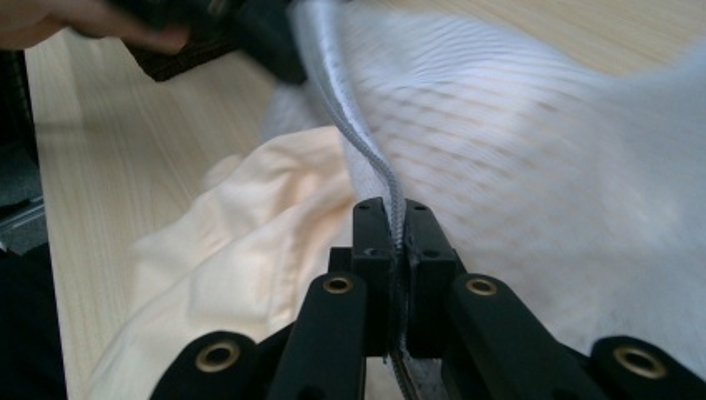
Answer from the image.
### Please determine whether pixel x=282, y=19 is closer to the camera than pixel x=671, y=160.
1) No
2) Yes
2

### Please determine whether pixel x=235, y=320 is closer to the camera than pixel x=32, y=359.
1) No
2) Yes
2

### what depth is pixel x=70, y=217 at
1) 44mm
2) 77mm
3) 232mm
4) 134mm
3

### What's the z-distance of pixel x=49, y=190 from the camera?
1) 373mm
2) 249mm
2

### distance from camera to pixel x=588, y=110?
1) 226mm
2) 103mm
1

